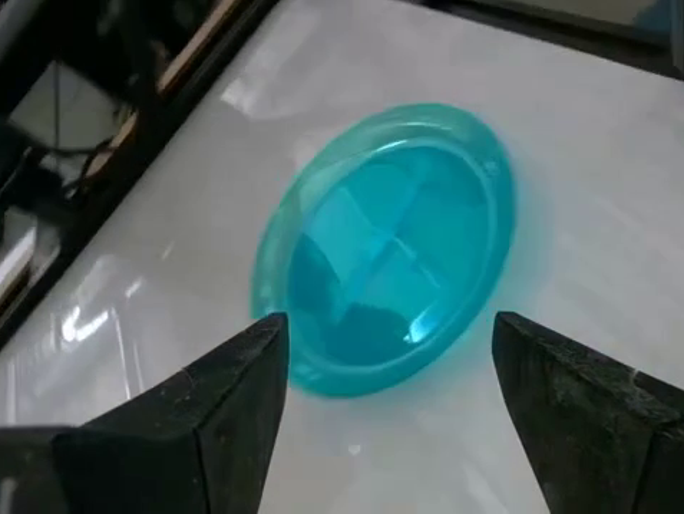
Along where the gripper points, the separation between its tips and the teal plate located at (x=382, y=254) is 5.1 in.
